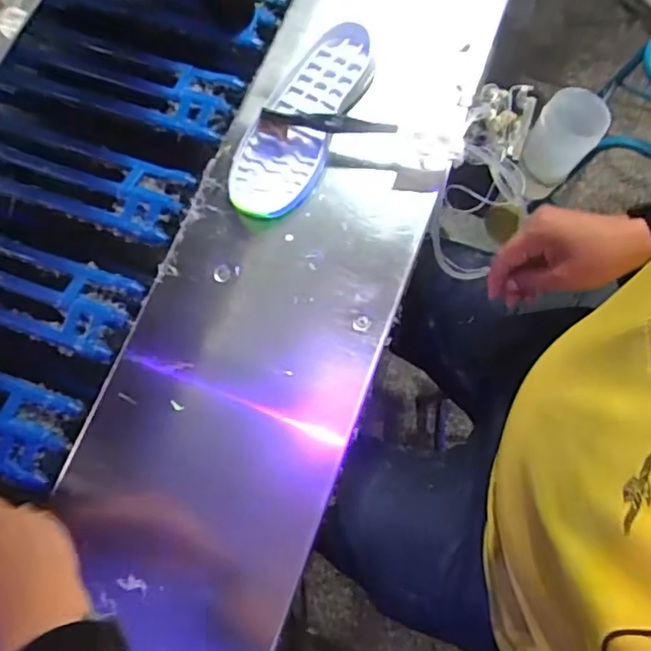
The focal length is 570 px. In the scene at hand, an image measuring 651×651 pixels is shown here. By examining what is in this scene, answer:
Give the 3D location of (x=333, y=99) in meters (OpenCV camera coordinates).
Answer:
(0.009, -0.242, 0.607)

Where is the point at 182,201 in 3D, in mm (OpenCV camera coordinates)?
(-163, -141, 645)

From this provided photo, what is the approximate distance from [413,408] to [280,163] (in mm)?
733

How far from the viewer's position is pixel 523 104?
2.174 ft

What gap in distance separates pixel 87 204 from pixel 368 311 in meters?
0.345

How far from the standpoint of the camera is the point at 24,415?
0.581 metres

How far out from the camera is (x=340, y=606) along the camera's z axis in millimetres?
1117

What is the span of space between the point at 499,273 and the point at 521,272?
0.069ft

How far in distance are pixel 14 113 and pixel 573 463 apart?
0.703 metres

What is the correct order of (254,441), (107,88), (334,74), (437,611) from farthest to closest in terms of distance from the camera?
1. (254,441)
2. (107,88)
3. (334,74)
4. (437,611)

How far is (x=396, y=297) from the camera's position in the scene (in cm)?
55.8

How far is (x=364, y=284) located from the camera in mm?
563

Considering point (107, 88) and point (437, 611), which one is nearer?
point (437, 611)

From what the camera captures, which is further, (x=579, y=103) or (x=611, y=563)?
(x=579, y=103)

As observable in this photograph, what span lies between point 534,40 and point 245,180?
108.8cm

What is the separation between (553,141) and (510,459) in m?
0.402

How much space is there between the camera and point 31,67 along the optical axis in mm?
681

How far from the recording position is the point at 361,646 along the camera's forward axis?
3.584ft

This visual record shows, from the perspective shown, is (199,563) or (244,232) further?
(199,563)

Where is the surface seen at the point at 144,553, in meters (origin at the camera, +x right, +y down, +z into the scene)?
(-0.199, 0.252, 0.626)

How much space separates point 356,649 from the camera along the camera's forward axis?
42.86 inches

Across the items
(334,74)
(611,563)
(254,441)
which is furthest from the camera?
(254,441)

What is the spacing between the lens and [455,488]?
59.2 cm
